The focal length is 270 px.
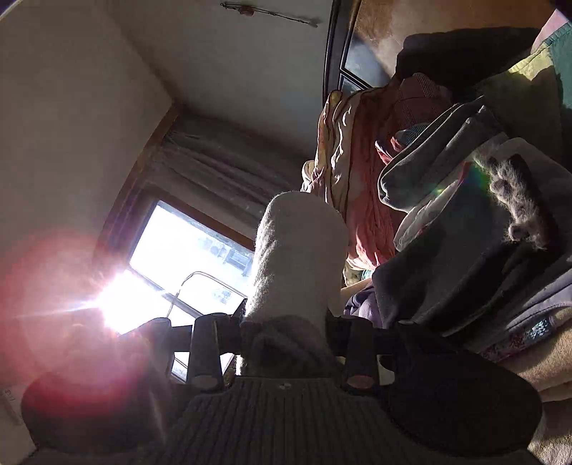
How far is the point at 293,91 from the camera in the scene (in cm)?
116.9

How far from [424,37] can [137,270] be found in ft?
8.417

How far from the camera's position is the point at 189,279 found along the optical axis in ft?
6.757

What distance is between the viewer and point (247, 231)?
2014mm

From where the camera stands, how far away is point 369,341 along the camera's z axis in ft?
0.250

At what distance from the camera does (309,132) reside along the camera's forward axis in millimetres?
1517

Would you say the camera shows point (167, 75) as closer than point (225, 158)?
Yes

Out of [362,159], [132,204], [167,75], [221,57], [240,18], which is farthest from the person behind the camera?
[132,204]

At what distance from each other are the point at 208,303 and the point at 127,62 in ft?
6.192

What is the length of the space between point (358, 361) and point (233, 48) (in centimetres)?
132.0

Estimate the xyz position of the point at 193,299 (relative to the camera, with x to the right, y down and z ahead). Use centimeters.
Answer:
(-72.8, 47.5, 206.7)

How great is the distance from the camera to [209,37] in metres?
0.931

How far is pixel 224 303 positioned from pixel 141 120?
1.582 metres

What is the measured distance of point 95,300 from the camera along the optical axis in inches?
84.30

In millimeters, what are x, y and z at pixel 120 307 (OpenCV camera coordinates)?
(-1577, 636, 2191)

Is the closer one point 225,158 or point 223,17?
point 223,17

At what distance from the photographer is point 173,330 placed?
81mm
